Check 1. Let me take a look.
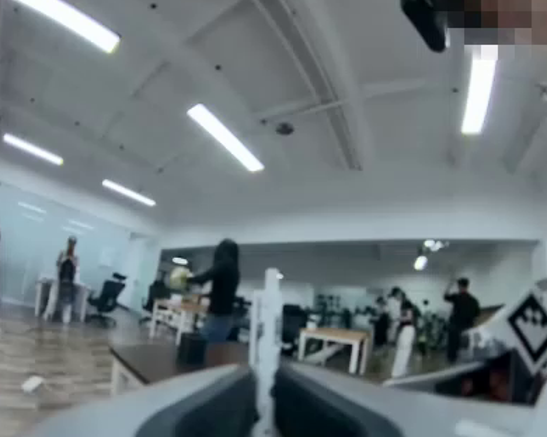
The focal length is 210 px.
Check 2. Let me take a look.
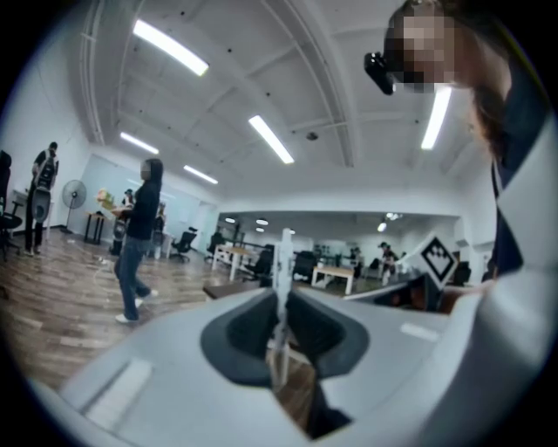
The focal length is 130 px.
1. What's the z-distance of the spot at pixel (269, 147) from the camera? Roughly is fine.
11 ft
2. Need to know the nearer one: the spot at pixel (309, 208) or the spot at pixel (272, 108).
the spot at pixel (272, 108)
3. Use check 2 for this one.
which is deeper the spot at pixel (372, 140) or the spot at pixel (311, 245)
the spot at pixel (311, 245)
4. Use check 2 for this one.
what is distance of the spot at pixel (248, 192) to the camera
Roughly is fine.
15 ft
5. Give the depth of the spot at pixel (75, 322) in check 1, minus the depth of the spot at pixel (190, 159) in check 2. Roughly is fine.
-5 ft
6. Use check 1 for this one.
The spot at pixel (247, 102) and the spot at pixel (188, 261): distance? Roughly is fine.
15 ft
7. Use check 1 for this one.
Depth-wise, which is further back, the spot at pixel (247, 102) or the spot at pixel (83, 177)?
the spot at pixel (83, 177)
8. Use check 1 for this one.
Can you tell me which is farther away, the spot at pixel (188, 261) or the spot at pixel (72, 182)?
the spot at pixel (188, 261)
